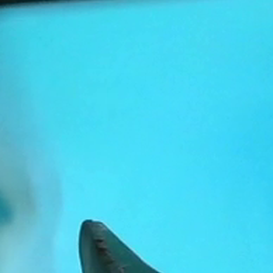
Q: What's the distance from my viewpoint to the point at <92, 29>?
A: In camera coordinates, the point at <92, 29> has a depth of 17.3 centimetres.
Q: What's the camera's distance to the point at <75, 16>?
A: The point at <75, 16> is at a depth of 16.8 centimetres.
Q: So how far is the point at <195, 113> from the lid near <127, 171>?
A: The real-world distance between the point at <195, 113> and the lid near <127, 171> is approximately 4.1 centimetres.
